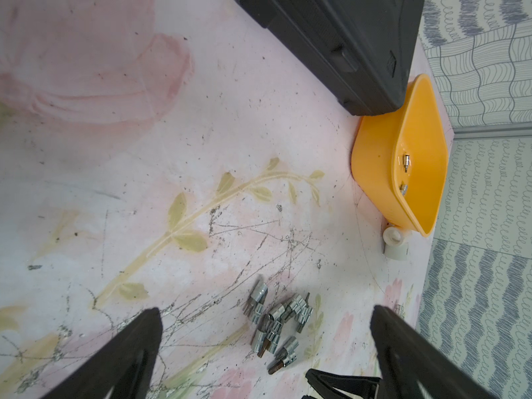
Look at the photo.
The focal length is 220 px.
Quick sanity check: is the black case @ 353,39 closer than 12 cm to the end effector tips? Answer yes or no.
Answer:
no
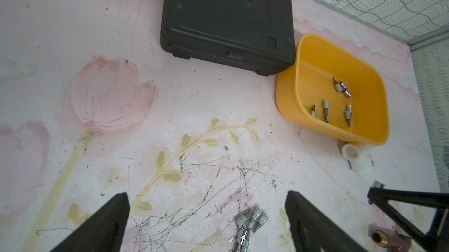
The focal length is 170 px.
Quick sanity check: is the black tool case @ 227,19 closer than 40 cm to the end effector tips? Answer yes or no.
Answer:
yes
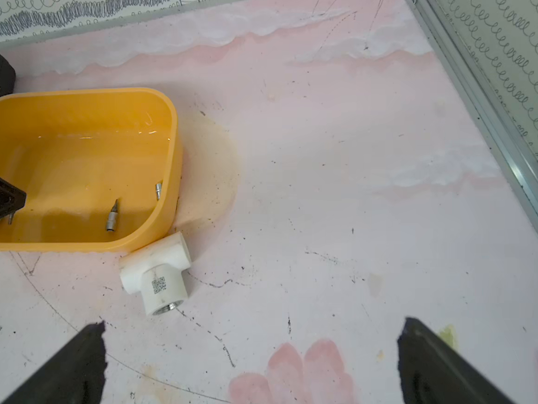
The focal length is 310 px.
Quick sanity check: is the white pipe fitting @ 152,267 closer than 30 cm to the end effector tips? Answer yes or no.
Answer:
yes
